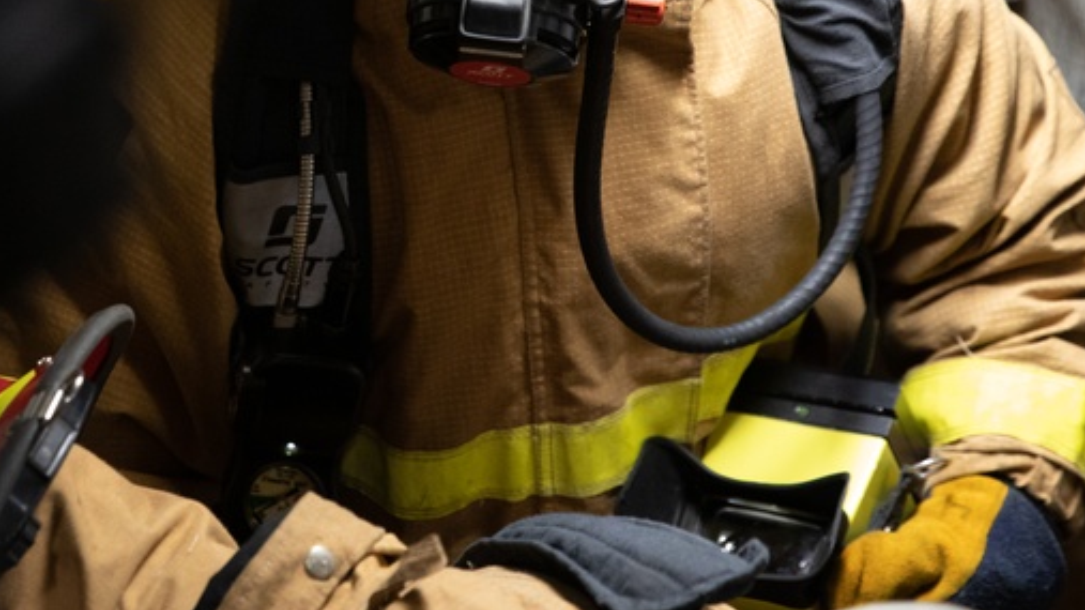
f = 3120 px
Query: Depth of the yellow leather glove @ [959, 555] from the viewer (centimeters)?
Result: The yellow leather glove @ [959, 555] lies at roughly 171.7 centimeters from the camera.
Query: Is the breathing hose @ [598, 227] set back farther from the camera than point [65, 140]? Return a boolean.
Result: True
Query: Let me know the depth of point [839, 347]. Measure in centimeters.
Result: The depth of point [839, 347] is 193.2 centimeters.
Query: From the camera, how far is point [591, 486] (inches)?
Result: In camera coordinates, point [591, 486] has a depth of 69.7 inches.
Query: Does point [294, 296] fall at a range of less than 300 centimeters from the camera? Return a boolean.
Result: True
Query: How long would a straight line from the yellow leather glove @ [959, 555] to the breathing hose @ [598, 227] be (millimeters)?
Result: The yellow leather glove @ [959, 555] and the breathing hose @ [598, 227] sit about 269 millimeters from each other.
